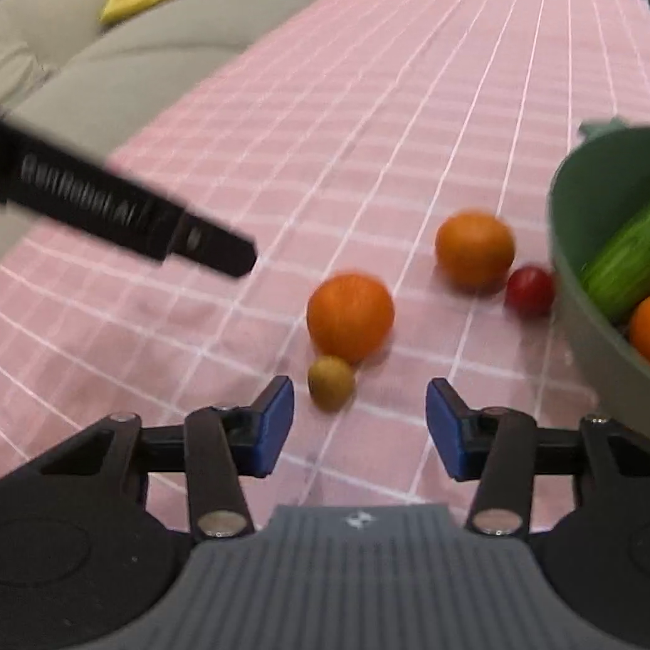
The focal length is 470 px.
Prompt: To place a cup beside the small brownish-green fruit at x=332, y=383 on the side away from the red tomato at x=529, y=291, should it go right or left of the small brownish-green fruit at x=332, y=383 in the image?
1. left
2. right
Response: 1

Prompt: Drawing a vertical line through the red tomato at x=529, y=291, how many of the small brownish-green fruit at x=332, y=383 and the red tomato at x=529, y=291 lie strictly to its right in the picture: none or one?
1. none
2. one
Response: 1

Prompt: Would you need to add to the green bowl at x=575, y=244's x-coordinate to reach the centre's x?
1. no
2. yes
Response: 1

